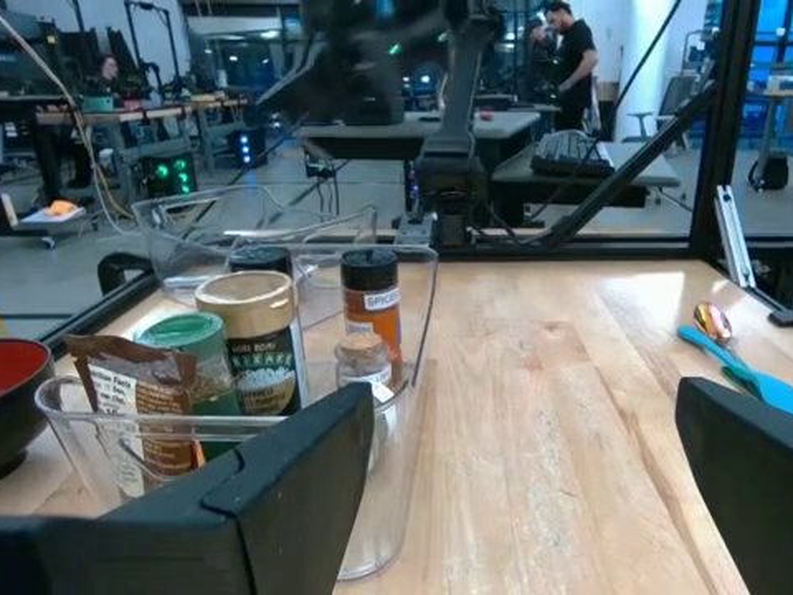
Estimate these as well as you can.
[request] How far must you still advance to be level with the small packet @ column 139, row 377?
[reply] 122mm
[request] For alignment with the small packet @ column 139, row 377, is a left correction of the hand required? Write 1 for yes and 0 for no.
[reply] 1
[request] How far should I advance the hand so its fingertips are level with the tan-lidded jar @ column 253, row 298?
[reply] 222mm
[request] Operator question: is the tan-lidded jar @ column 253, row 298 to the gripper's left in this view? Write 1 for yes and 0 for no.
[reply] 1
